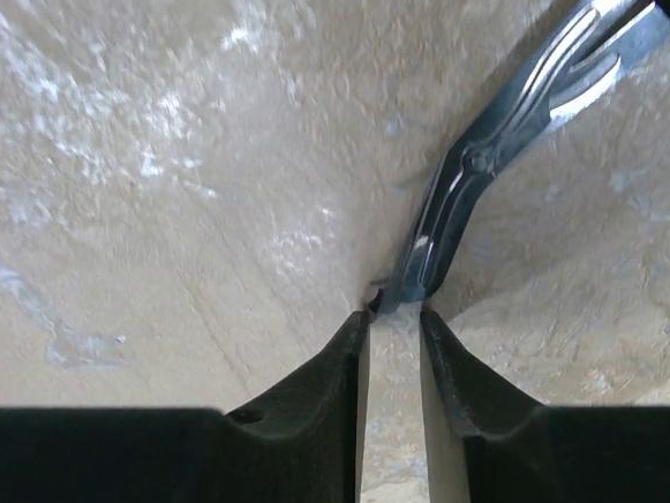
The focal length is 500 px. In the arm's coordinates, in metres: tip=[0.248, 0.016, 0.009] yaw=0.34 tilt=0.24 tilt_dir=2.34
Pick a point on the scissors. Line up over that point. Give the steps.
Scissors: at (626, 17)
Spot straight below the gripper: (395, 316)
Offset right in the image ≈ 0.045 m
Offset up in the image ≈ 0.084 m
Image right, in the arm's axes = (cos(yaw), sin(yaw)) = (cos(0.34), sin(0.34)) = (0.943, 0.333)
Image up, in the arm's axes = (-sin(yaw), cos(yaw)) = (-0.333, 0.943)
Move = offset right * image right + offset up * image up = 0.045 * (0.943, 0.333) + 0.084 * (-0.333, 0.943) = (0.014, 0.094) m
New position = tip + move = (0.248, 0.016) + (0.014, 0.094) = (0.262, 0.110) m
Length of the move = sqrt(0.014^2 + 0.094^2) = 0.095 m
Lined up already (within 0.02 m)? 0.095 >= 0.02, so no
